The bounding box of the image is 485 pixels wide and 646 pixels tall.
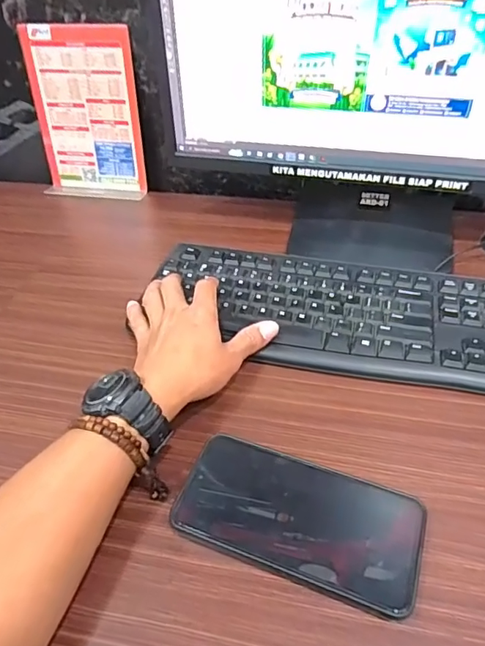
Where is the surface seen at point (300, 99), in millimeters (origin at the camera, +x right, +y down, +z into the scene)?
(61, -237, 516)

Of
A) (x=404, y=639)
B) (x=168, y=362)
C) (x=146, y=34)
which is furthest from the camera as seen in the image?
(x=146, y=34)

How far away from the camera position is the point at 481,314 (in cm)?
46.1

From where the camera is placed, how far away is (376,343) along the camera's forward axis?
43.6cm

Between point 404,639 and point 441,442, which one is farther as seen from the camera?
point 441,442

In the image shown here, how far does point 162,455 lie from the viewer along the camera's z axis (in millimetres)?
379

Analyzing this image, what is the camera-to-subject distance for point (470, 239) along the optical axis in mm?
586

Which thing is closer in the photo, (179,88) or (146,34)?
(179,88)

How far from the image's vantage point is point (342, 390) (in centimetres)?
41.9

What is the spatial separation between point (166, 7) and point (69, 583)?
20.30 inches

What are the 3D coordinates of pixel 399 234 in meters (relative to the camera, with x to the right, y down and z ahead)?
(0.187, -0.105, 0.579)

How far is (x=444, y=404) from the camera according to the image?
0.397 m

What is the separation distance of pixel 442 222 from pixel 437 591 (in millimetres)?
446

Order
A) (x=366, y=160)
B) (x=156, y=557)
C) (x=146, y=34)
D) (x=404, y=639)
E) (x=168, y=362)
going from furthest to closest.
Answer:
(x=146, y=34) → (x=366, y=160) → (x=168, y=362) → (x=156, y=557) → (x=404, y=639)

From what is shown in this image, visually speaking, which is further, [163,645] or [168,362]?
[168,362]

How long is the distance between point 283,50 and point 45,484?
45.0 centimetres

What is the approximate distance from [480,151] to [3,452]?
0.542m

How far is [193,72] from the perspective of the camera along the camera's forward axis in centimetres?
52.8

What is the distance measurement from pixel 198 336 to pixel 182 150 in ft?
0.947

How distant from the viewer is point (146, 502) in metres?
0.350

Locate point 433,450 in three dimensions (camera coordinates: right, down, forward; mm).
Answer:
(145, 97, 370)

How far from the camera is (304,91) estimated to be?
511 mm

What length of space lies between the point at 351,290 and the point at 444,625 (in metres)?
0.296
